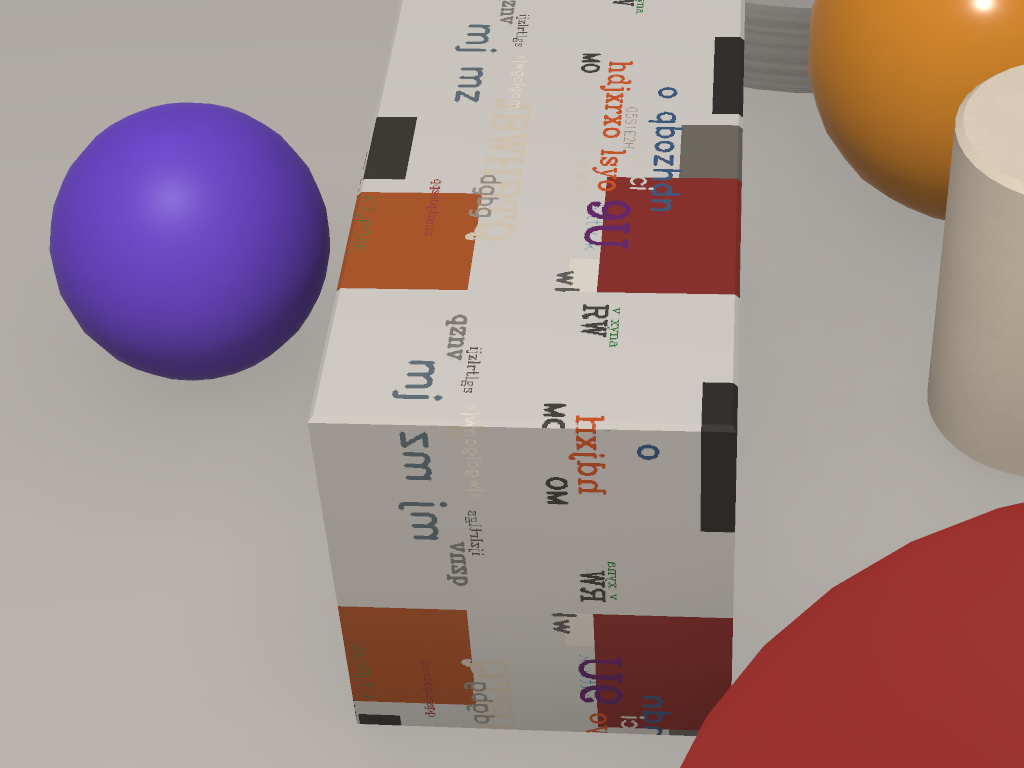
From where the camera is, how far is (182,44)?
555 millimetres

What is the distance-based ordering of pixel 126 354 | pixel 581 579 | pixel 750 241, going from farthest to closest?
pixel 750 241 > pixel 126 354 > pixel 581 579

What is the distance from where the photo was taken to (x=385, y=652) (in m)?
0.380

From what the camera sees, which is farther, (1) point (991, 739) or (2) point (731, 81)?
(2) point (731, 81)

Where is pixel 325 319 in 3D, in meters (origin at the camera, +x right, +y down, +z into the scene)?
(-0.040, -0.014, 0.476)

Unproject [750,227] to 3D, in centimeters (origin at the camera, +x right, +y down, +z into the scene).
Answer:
(5.3, -3.5, 49.1)

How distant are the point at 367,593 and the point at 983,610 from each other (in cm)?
10.8

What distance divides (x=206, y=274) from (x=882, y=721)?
0.505 feet

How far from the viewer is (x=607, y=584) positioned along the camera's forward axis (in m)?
0.363

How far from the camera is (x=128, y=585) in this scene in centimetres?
42.3

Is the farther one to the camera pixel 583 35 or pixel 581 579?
pixel 583 35

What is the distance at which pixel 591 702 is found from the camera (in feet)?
1.263

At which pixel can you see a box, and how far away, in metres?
(540, 370), 0.348 metres

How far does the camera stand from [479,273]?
366 mm

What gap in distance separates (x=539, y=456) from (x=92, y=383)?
153 millimetres

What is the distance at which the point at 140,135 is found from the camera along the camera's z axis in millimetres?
434

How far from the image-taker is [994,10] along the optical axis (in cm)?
43.8
